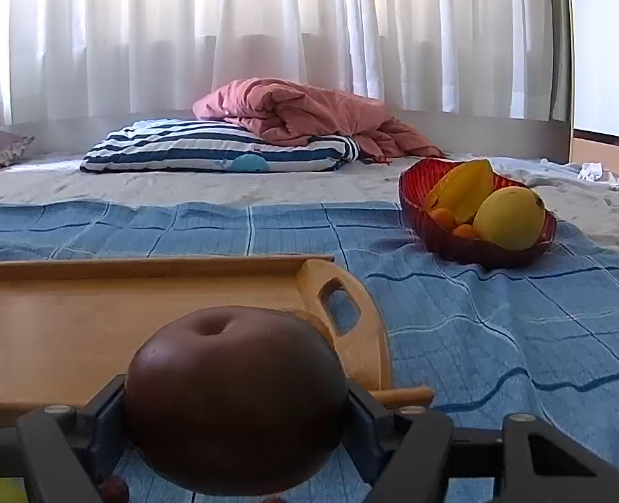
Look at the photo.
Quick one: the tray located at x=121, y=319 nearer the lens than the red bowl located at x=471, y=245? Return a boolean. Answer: true
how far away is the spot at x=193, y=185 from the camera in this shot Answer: 103 centimetres
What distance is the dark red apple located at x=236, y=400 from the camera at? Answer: 10 centimetres
